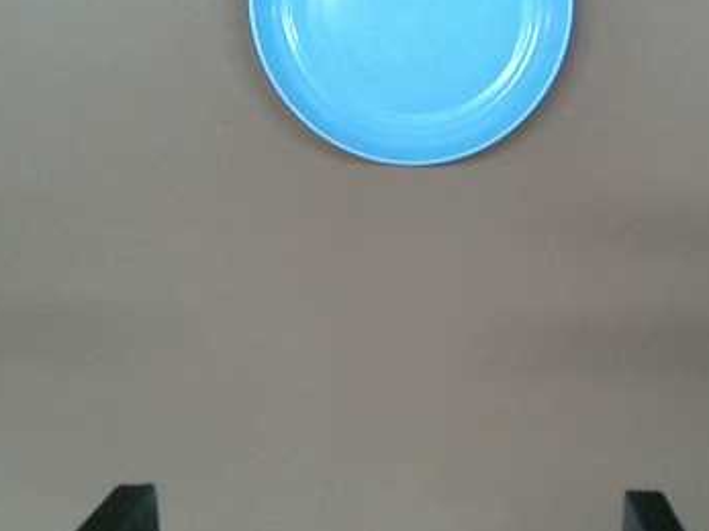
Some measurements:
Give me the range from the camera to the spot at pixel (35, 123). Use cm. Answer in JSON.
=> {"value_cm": 54.3}
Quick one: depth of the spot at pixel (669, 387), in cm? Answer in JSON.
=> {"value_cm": 54.8}
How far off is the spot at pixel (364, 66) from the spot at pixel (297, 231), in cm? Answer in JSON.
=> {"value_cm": 12.1}
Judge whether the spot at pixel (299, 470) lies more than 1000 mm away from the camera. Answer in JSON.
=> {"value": false}
